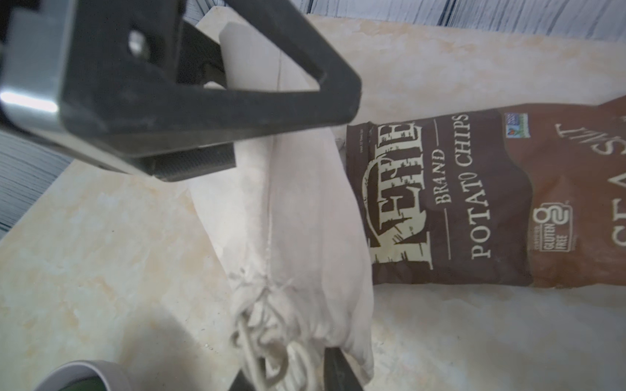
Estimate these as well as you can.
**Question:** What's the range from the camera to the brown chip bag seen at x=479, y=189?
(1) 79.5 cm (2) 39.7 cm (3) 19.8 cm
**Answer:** (3) 19.8 cm

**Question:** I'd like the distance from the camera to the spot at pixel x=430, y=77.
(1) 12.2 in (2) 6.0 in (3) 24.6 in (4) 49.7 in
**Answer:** (1) 12.2 in

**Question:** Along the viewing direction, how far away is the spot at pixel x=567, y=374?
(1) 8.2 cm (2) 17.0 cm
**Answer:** (2) 17.0 cm

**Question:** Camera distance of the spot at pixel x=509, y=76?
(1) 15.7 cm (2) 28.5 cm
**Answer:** (2) 28.5 cm

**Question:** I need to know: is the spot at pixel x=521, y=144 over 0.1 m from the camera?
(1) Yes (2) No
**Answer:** (1) Yes

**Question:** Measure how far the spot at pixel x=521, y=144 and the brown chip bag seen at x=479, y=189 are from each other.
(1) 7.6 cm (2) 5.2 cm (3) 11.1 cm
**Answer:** (2) 5.2 cm

